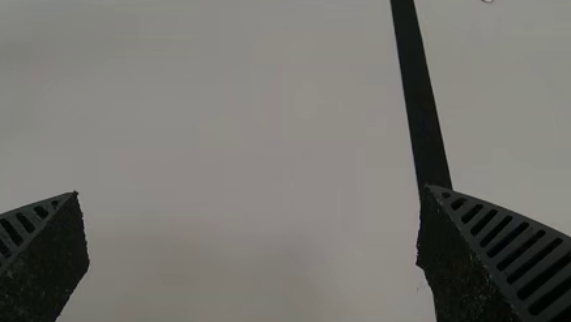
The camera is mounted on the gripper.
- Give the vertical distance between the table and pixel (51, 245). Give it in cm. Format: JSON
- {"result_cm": 18.5}
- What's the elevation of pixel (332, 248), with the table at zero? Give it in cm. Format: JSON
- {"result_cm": 0.0}
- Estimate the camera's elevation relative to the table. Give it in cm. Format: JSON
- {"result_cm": 27.3}
